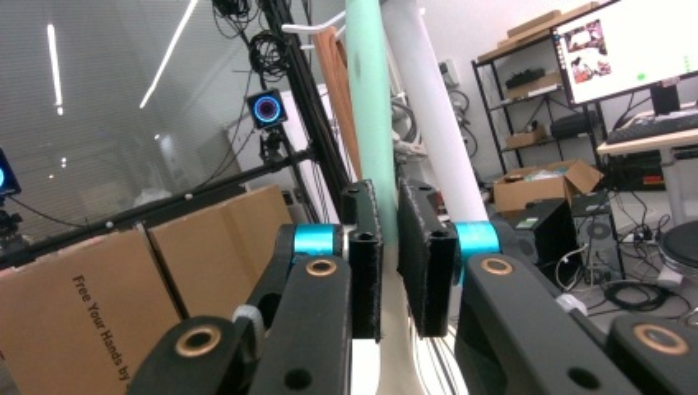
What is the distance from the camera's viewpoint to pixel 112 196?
7.743 feet

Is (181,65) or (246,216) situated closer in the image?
(246,216)

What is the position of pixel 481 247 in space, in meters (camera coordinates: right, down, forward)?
(0.030, 0.011, 0.080)

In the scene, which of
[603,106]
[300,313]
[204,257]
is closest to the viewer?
[300,313]

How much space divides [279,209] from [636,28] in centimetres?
186.8

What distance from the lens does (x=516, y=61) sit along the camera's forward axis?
9.195 ft

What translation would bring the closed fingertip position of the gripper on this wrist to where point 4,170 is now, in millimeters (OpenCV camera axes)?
(-865, -72, 770)

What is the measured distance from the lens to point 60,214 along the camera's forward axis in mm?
2198

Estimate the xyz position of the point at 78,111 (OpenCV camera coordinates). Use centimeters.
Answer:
(-176.1, -55.7, 230.4)

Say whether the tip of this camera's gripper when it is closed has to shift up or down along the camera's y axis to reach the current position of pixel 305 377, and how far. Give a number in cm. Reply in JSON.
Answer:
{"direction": "down", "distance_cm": 1.6}

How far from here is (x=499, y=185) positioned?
8.262 ft

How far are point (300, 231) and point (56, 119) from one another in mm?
2876

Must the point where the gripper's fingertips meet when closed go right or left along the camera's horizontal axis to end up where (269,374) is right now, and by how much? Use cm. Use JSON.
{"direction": "left", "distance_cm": 1.9}

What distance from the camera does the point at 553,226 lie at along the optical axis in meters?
1.598

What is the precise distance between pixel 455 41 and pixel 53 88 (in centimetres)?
298.5

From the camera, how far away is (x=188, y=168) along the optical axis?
2648 millimetres

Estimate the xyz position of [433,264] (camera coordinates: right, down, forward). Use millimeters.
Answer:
(18, 15, 77)

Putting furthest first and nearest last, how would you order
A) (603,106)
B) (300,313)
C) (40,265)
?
1. (603,106)
2. (40,265)
3. (300,313)

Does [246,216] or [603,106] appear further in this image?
[603,106]

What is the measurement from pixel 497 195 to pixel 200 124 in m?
2.267

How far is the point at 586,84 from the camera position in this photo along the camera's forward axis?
4.763 ft

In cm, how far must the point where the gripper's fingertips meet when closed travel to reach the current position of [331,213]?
155.1

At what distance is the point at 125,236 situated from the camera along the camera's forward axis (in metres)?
1.724

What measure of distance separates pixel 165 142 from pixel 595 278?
271.6 cm

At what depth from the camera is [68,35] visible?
7.590 feet

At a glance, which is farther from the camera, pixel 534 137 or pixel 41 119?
pixel 534 137

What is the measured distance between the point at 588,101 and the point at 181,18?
2767 millimetres
